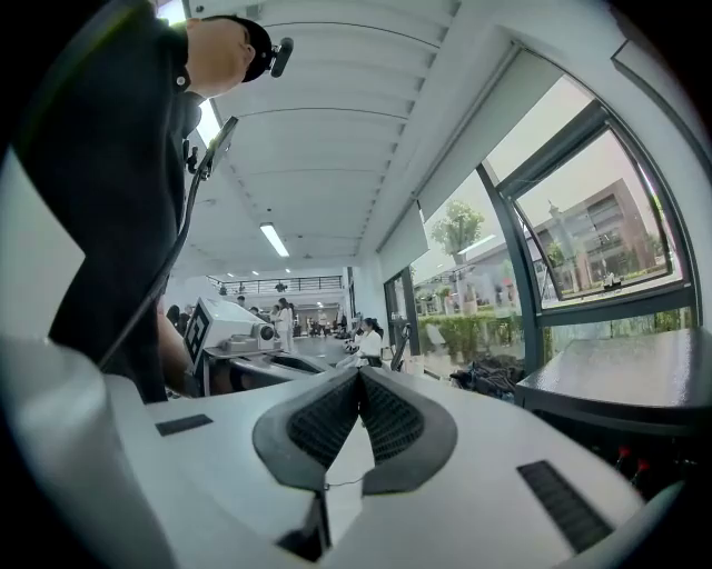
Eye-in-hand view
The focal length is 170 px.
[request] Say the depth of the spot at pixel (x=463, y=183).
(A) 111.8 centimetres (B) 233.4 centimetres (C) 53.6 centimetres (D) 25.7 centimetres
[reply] A
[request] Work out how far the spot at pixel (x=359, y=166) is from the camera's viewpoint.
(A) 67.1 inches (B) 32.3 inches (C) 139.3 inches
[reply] A
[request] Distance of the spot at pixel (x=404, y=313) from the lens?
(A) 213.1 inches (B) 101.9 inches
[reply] B
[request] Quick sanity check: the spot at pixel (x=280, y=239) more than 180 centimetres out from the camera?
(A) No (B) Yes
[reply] B
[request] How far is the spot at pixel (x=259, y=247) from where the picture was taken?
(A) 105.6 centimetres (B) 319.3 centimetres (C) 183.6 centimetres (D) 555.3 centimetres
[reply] B
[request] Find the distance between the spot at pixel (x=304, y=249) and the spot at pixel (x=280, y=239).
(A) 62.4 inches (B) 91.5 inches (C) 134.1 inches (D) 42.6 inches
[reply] D
